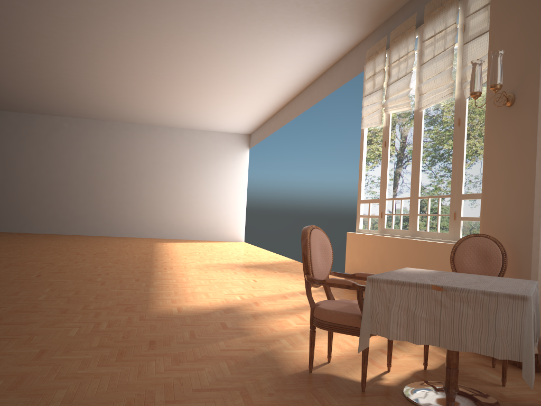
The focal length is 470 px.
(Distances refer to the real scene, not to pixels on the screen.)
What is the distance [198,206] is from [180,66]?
7.84m

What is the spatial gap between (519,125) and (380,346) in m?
1.96

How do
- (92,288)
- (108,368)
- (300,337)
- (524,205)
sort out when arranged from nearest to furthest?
(108,368) < (524,205) < (300,337) < (92,288)

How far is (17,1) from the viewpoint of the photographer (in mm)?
7062

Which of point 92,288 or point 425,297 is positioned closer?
point 425,297

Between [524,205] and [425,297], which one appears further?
[524,205]

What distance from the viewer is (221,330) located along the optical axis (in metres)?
3.93

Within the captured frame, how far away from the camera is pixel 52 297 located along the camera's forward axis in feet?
16.1

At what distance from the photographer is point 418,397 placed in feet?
8.46

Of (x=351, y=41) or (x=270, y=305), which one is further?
(x=351, y=41)

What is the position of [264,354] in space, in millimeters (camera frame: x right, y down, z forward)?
(-43, 1027, 3303)

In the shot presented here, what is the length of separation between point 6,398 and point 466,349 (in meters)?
2.26

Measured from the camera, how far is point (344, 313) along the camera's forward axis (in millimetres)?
2756

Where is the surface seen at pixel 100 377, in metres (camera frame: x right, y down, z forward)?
(-0.97, 0.96, 2.68)

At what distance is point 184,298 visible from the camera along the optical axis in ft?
17.3

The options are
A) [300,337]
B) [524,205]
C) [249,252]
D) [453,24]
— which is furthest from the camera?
[249,252]

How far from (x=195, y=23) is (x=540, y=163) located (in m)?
5.88

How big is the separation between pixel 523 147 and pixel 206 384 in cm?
272

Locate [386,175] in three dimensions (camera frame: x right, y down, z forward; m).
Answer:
(1.61, -0.46, 6.50)

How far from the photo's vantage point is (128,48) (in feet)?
29.1

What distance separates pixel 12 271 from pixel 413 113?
5877 mm

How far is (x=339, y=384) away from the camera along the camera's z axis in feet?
9.11

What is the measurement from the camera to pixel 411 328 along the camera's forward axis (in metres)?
2.38
